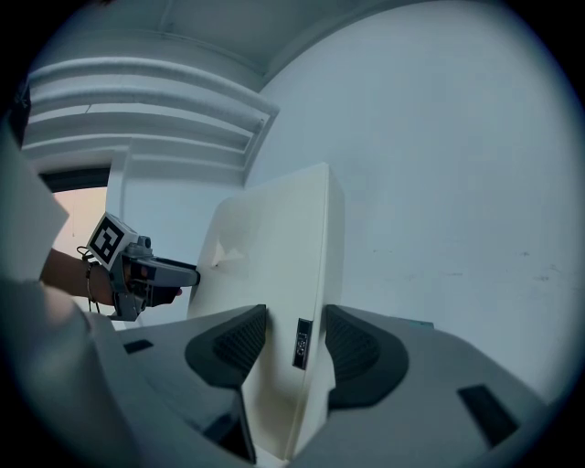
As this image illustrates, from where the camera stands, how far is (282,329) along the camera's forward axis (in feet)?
0.329

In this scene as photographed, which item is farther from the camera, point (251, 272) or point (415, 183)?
point (415, 183)

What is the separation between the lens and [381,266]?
453 millimetres

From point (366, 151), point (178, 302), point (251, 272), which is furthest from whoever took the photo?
point (178, 302)

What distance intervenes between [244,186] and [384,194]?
3.557ft

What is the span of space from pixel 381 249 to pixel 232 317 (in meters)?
0.519

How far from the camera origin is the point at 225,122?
853 mm

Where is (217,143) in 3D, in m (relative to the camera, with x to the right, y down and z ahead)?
(-0.660, -0.792, 0.974)

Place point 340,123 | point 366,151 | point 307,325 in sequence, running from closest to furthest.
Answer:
1. point 307,325
2. point 366,151
3. point 340,123

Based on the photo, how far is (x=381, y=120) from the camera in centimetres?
38.6

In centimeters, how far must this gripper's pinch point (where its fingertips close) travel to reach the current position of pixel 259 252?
5.5

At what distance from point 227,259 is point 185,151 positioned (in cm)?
120.5

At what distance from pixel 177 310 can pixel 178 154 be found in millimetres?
1166

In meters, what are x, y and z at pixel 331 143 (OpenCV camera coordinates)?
(0.172, -0.420, 0.553)

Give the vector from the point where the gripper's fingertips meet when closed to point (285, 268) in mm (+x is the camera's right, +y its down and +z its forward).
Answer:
(0, -23, 13)

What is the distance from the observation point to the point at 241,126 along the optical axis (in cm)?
88.1

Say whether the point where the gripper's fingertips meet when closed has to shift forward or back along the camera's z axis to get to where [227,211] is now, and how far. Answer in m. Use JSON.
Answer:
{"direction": "forward", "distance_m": 0.096}

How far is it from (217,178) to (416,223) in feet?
4.211

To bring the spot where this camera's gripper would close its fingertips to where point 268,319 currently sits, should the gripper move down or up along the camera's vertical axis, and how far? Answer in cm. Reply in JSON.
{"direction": "down", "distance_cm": 2.0}

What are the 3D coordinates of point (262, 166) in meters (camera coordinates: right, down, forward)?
(-0.226, -0.499, 0.941)

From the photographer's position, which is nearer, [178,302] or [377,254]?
[377,254]

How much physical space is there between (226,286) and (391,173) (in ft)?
1.858

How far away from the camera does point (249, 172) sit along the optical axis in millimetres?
1088

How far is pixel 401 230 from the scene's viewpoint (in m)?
0.400

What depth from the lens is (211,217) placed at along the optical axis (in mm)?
983

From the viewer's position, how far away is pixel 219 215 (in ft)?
0.709

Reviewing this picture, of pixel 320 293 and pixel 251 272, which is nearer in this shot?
pixel 320 293
